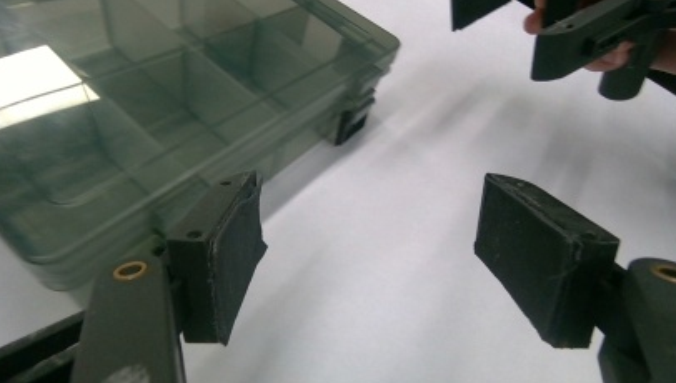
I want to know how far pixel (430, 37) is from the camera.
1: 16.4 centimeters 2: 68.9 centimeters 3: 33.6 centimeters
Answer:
3
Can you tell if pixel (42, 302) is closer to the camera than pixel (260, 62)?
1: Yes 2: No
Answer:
1
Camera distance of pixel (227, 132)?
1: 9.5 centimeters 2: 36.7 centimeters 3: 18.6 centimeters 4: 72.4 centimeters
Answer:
3
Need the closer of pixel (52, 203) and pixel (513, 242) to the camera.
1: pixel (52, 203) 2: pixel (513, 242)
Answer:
2
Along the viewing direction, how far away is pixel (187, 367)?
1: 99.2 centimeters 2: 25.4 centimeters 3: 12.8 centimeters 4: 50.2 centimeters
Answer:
3
